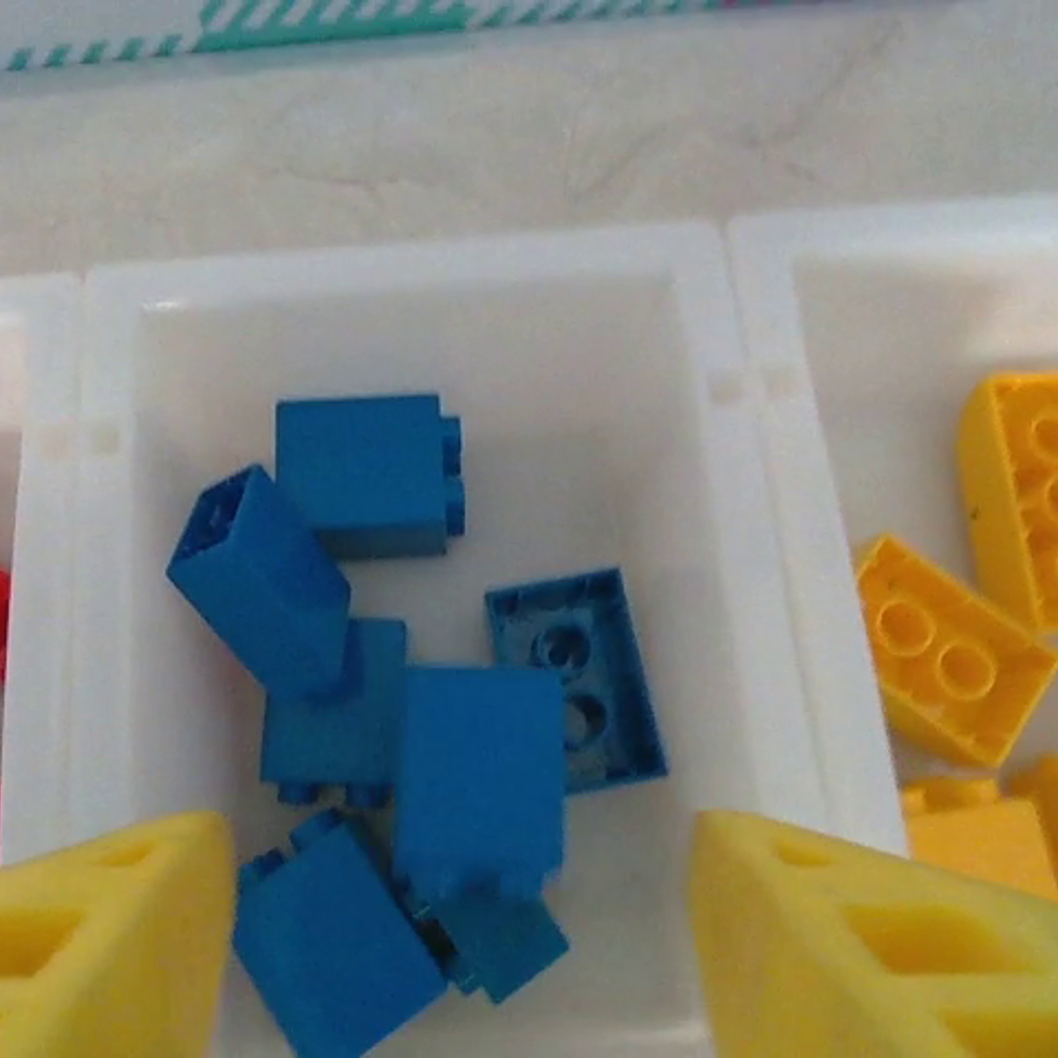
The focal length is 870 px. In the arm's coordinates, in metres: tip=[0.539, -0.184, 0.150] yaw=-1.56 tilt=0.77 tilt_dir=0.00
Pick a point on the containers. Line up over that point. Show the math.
Containers: pixel (730, 441)
Going straight down, the gripper lands at: (453, 841)
Offset right in the picture ≈ 0.049 m
Offset up in the picture ≈ 0.065 m
Picture right, in the arm's axes = (cos(yaw), sin(yaw)) = (cos(-1.56), sin(-1.56)) = (0.011, -1.000)
Picture up, in the arm's axes = (-sin(yaw), cos(yaw)) = (1.000, 0.011)
Move = offset right × picture right + offset up × picture up = 0.049 × (0.011, -1.000) + 0.065 × (1.000, 0.011) = (0.066, -0.048) m
Goal = tip + move = (0.539, -0.184) + (0.066, -0.048) = (0.605, -0.232) m
Distance to move = √(0.066² + (-0.048)²) = 0.082 m
Lined up already (within 0.02 m)? 0.082 ≥ 0.02, so no
